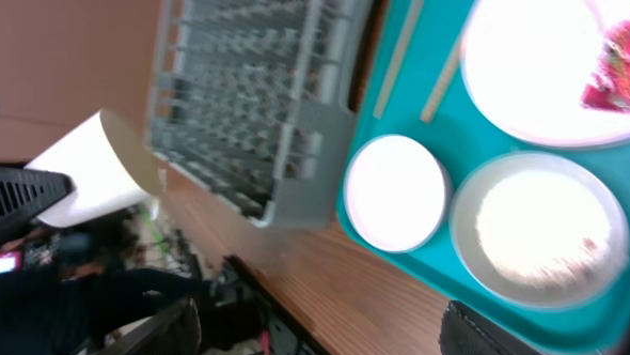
Forward gap along the gripper's axis between gripper tips and the red printed snack wrapper at (624, 89)? No need to be exact.
Answer: Approx. 198 mm.
how much further forward from fingertips to the teal plastic tray at (581, 329)
No need to be exact.
Answer: Something like 139 mm.
camera view, up or down, to get the fingers pointed at the red printed snack wrapper at (624, 89)
Answer: Up, toward the red printed snack wrapper at (624, 89).
Need to align with the teal plastic tray at (581, 329): what's my horizontal and vertical correction? No need to be exact.
Answer: Move 215 mm to the right and 149 mm down.
The red printed snack wrapper at (624, 89) - right of the hand or not? Yes or no?
Answer: Yes.
